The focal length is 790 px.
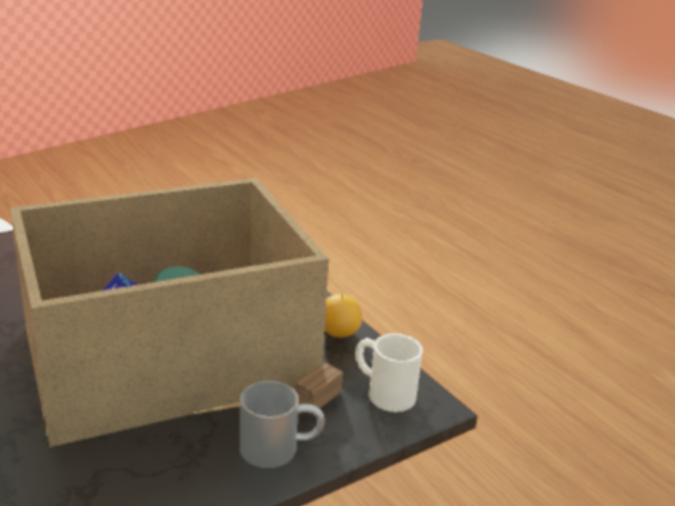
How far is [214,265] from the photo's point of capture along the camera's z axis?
1374 mm

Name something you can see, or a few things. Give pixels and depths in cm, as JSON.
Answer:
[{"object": "mug", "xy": [272, 433], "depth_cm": 102.2}, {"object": "block", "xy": [319, 387], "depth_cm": 114.6}]

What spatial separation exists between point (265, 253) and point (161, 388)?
1.056ft

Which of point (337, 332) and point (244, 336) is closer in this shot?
point (244, 336)

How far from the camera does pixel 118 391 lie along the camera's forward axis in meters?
1.060

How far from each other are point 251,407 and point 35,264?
434mm

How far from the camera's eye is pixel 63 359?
3.283ft

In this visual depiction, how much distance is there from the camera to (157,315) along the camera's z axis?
3.381 ft

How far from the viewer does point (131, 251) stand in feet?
4.239

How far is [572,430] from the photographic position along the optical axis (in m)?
2.545

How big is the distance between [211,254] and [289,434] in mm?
428

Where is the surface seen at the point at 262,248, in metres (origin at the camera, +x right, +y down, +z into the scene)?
(-0.127, -0.008, 1.331)

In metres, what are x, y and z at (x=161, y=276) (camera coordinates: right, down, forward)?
(-0.267, 0.037, 1.189)

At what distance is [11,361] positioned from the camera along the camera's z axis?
1.208 m

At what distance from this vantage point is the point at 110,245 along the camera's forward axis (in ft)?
4.168

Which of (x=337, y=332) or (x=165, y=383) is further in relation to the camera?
(x=337, y=332)

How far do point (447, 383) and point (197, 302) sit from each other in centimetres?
179.5
